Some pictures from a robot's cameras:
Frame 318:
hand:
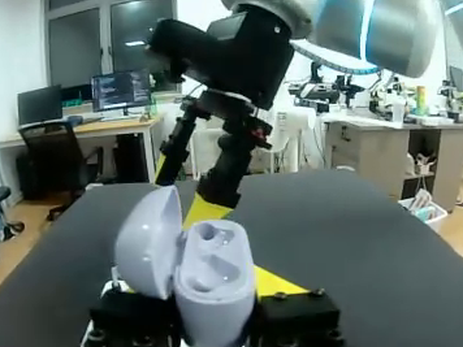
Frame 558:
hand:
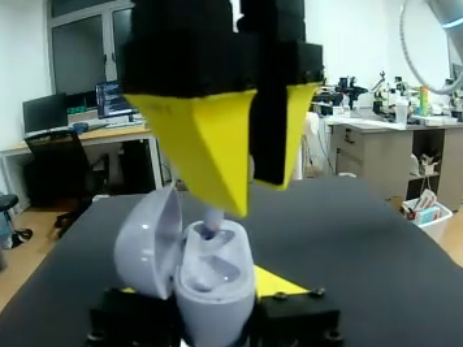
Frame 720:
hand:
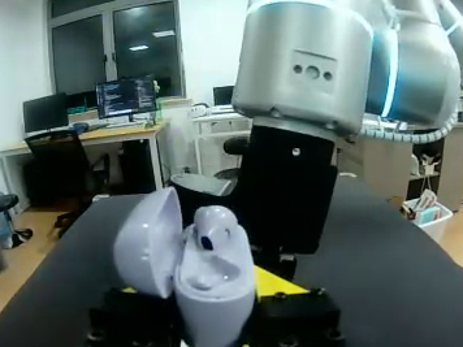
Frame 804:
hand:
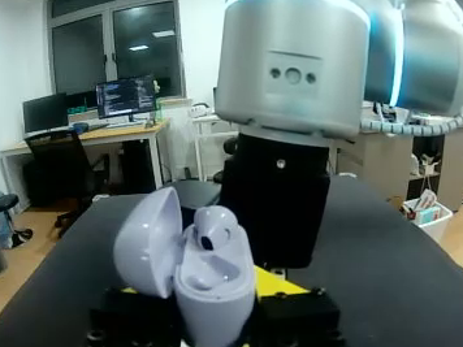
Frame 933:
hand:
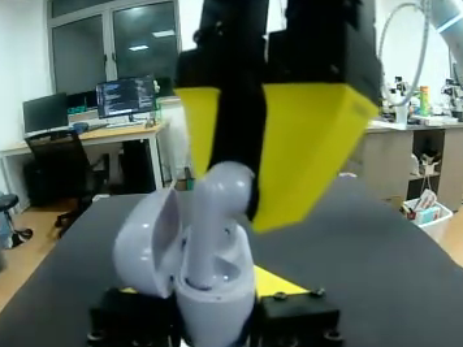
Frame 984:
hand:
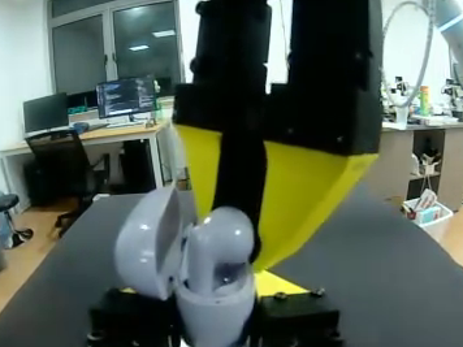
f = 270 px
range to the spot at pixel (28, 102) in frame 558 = 2.2 m
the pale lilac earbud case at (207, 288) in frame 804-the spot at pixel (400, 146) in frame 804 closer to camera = The pale lilac earbud case at (207, 288) in frame 804
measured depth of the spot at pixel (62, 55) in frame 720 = 2.6 m
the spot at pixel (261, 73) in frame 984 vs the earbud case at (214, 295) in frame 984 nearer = The earbud case at (214, 295) in frame 984
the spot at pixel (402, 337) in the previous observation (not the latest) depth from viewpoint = 0.2 m
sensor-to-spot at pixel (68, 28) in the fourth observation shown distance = 2.5 m
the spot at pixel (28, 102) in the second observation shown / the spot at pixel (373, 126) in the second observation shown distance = 3.0 m
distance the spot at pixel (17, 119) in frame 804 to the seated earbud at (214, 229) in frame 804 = 3.1 m
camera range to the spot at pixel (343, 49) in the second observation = 2.5 m
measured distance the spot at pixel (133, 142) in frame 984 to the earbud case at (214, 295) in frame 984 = 2.3 m
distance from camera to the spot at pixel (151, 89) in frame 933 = 2.3 m
